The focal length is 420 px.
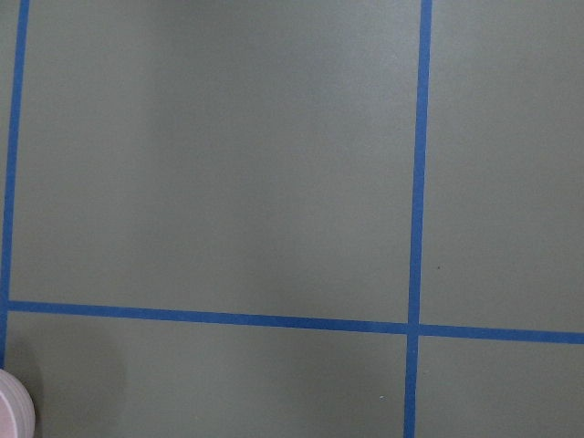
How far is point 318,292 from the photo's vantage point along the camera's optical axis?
390 mm

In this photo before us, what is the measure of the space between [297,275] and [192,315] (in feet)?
0.35

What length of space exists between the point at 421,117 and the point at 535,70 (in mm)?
112

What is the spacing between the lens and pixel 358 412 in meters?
0.38

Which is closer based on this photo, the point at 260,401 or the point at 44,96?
the point at 260,401

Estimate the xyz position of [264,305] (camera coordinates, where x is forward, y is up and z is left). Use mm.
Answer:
(393, -82, 26)

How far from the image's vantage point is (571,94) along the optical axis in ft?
1.26

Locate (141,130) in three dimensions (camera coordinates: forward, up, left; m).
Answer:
(0.409, 0.085, 0.146)

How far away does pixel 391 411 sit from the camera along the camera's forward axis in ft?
1.25

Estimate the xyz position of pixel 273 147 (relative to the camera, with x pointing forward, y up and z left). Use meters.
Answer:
(0.399, 0.067, 0.018)

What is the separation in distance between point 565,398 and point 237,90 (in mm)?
409

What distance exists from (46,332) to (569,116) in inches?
20.92

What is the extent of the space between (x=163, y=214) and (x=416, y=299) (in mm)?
249

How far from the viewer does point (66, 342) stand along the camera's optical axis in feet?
1.33

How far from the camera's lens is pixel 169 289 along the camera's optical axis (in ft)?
1.31

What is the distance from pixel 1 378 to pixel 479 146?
1.582 ft

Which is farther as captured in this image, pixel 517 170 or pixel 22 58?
pixel 22 58

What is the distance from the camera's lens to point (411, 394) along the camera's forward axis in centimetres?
38.0

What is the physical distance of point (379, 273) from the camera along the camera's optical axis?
0.39 meters

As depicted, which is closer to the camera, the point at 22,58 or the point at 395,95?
the point at 395,95

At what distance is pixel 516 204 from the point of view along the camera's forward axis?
1.252 feet
